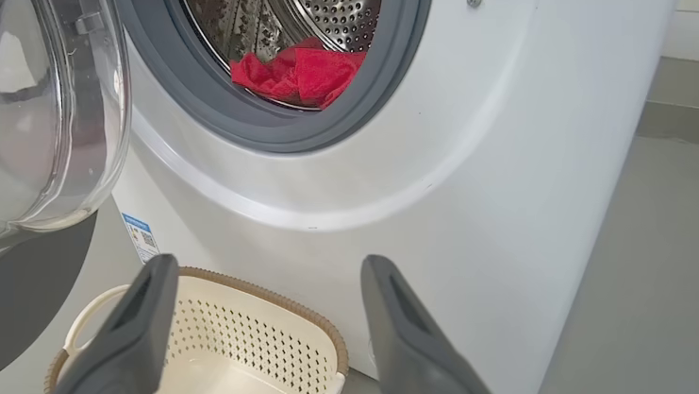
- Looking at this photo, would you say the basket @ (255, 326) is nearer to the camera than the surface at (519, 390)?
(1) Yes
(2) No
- (2) No
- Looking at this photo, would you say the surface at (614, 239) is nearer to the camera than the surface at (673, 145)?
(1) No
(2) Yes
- (2) Yes
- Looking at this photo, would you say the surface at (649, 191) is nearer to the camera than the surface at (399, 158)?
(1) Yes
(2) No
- (2) No
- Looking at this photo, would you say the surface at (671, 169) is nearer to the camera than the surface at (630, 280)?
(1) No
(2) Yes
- (1) No
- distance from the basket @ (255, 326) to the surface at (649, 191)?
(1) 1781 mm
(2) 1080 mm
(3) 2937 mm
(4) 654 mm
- (4) 654 mm
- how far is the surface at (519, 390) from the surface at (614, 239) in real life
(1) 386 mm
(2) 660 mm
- (1) 386 mm
